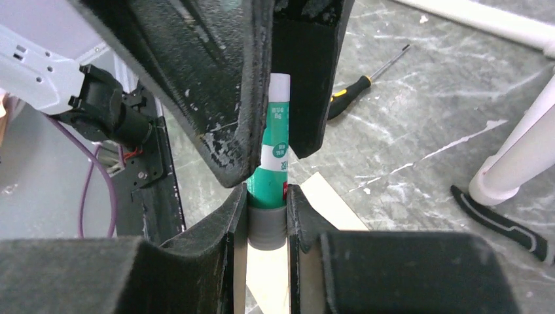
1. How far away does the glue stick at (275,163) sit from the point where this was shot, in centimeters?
Somewhere near 12 centimeters.
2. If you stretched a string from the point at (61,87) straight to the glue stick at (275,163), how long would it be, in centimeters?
It's about 35 centimeters.
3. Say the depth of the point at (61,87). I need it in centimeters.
Roughly 34 centimeters from the viewpoint.
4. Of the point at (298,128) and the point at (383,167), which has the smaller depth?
The point at (298,128) is in front.
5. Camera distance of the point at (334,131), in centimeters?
I'd say 39 centimeters.
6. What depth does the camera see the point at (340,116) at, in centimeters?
The camera is 39 centimeters from the point at (340,116).
